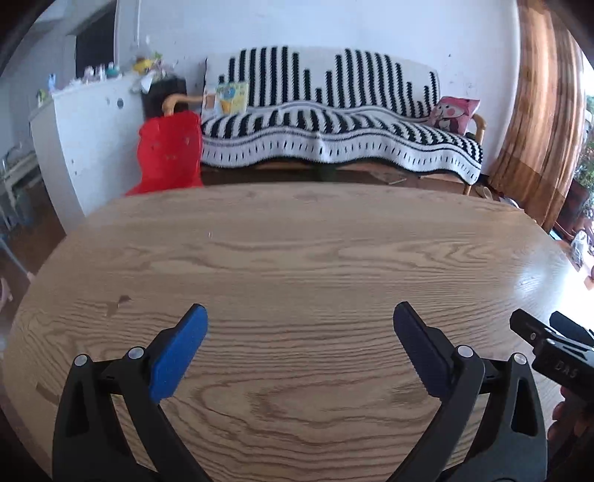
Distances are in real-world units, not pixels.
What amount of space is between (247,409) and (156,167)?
3.332 feet

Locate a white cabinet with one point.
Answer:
[85, 141]

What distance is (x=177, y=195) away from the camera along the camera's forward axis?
400mm

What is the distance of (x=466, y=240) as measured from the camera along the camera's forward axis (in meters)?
0.304

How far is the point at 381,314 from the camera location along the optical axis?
0.210 metres

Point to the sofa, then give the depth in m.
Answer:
(334,122), 0.880 m

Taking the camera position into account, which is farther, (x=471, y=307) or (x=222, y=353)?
(x=471, y=307)

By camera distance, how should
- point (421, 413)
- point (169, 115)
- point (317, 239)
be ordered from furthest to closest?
1. point (169, 115)
2. point (317, 239)
3. point (421, 413)

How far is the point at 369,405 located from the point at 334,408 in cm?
2.9

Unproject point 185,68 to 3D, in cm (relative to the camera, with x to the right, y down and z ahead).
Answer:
(-84.6, -130.0, 118.9)

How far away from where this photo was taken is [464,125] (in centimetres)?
88.1

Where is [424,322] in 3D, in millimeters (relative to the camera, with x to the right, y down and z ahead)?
(130, 83, 199)

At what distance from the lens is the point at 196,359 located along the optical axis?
17.0 cm

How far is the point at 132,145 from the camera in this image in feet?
3.653

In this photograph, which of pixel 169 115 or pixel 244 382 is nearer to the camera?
pixel 244 382

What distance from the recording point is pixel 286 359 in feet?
0.578

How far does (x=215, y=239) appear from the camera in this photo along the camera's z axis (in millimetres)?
298

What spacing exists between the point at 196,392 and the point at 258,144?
920mm

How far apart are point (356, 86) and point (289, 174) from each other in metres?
0.783

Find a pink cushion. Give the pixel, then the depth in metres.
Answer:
(453, 113), 0.906 metres

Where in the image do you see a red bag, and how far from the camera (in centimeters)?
[169, 152], 82.1 centimeters
